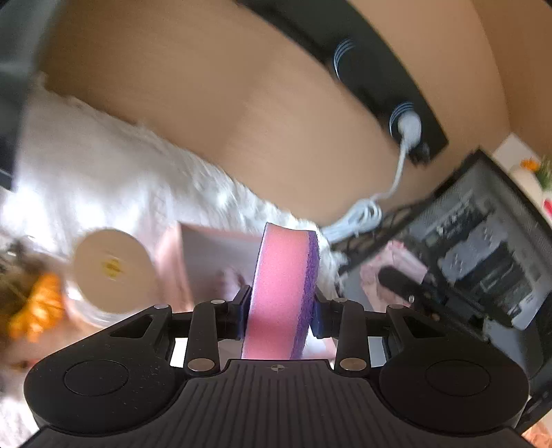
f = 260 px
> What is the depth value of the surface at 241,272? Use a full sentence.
From the lens, the surface at 241,272 is about 0.370 m away.
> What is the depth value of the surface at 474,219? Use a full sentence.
From the lens, the surface at 474,219 is about 0.332 m away.
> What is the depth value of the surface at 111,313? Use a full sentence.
From the lens, the surface at 111,313 is about 0.134 m away.
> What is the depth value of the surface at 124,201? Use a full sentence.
From the lens, the surface at 124,201 is about 0.248 m away.
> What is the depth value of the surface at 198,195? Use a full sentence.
From the lens, the surface at 198,195 is about 0.327 m away.
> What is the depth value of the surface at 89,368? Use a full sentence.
From the lens, the surface at 89,368 is about 0.048 m away.
